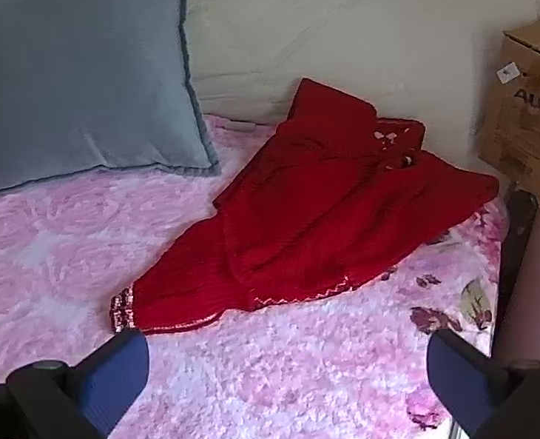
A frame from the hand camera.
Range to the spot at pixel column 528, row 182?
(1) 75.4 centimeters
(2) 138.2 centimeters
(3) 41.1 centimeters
1

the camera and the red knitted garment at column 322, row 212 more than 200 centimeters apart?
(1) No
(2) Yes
1

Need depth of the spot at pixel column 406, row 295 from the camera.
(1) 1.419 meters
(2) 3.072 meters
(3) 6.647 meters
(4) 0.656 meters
4

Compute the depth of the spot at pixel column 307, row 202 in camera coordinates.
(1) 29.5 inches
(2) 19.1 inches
1

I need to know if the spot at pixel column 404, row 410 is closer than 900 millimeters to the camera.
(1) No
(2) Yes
2

